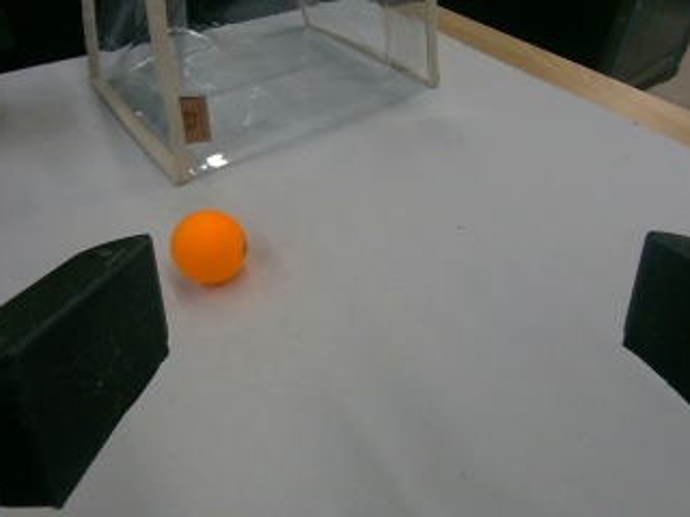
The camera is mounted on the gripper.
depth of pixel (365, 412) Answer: Its depth is about 8.2 inches.
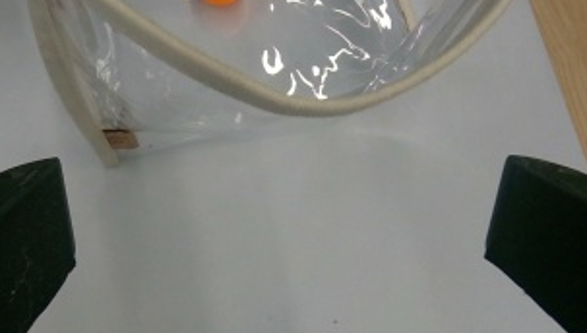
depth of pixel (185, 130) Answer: Its depth is about 12.0 inches.
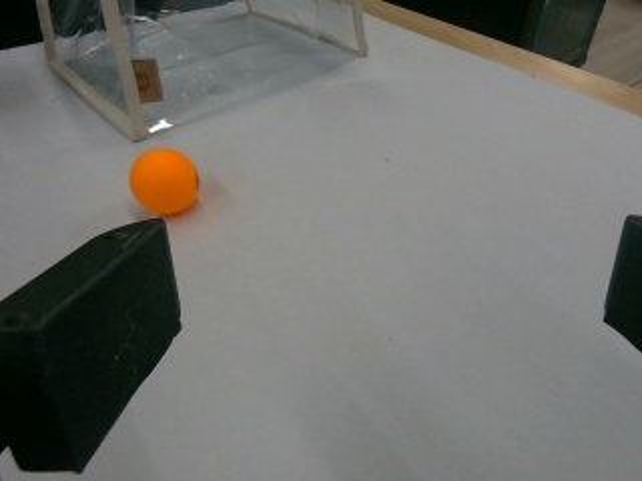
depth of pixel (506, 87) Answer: Its depth is about 15.2 inches.
